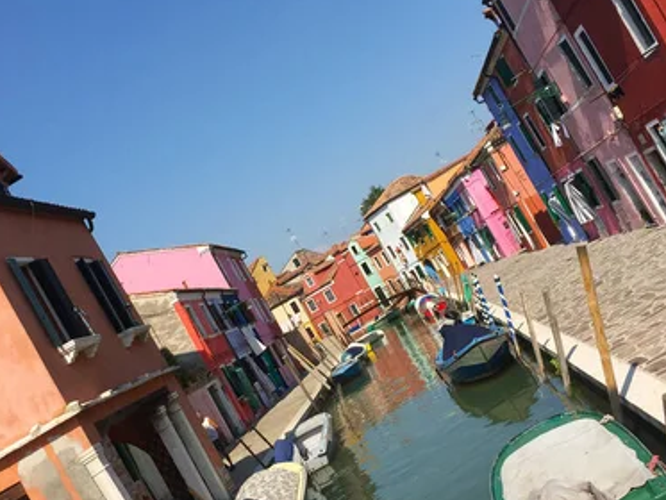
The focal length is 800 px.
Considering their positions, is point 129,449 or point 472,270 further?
point 472,270

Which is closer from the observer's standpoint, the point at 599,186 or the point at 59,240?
the point at 59,240

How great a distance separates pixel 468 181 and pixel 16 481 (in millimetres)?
36324

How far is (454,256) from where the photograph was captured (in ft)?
182

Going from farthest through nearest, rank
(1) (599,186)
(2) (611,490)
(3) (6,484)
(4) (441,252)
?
(4) (441,252), (1) (599,186), (3) (6,484), (2) (611,490)

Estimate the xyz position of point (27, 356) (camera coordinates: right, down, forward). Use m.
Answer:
(-4.70, 1.64, 12.12)

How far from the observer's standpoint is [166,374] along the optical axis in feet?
55.0

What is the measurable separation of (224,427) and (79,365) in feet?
48.5

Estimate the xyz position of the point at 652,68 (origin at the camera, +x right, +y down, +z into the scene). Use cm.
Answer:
(733, -413, 1896)

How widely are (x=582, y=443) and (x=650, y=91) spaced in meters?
12.6

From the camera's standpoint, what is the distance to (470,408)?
19.8 meters

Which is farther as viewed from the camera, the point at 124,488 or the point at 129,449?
the point at 129,449

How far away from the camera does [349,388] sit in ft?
112

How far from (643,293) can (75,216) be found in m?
11.5

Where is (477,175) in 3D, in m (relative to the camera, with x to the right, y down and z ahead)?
(7.94, -4.03, 44.71)

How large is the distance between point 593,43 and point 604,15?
147cm

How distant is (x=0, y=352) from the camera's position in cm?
1215

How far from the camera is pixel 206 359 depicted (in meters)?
29.6

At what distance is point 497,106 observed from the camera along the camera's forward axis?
35626 millimetres

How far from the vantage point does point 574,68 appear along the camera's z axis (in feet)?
77.6

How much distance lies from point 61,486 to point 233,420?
17.1m

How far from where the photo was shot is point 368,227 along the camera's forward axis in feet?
248

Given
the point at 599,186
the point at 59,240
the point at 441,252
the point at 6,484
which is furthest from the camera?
the point at 441,252
